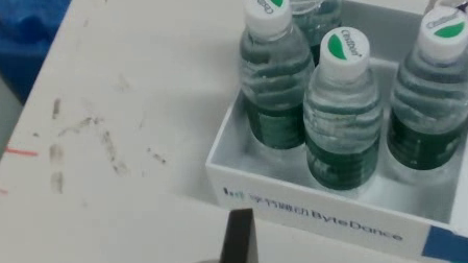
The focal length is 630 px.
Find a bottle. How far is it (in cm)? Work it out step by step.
Position in the image: (344, 101)
Endpoints: (304, 110), (382, 110)
Apparent size = 382 - 304 = 78 px
True size ≈ 5.6 cm
Distance from the camera = focal length · true size / apparent size = 630 · 5.6 / 78 = 45.2 cm
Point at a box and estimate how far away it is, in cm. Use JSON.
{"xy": [439, 224], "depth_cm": 45.6}
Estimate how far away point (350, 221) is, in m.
0.498
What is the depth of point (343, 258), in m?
0.531
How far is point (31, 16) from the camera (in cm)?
77.7
